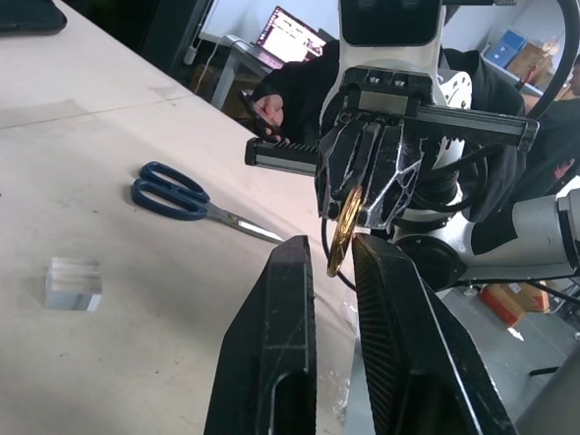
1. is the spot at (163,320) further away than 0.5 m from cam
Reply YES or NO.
NO
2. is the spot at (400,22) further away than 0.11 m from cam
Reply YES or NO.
YES
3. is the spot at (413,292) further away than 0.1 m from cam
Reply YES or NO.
NO
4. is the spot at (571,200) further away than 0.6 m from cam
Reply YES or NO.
NO
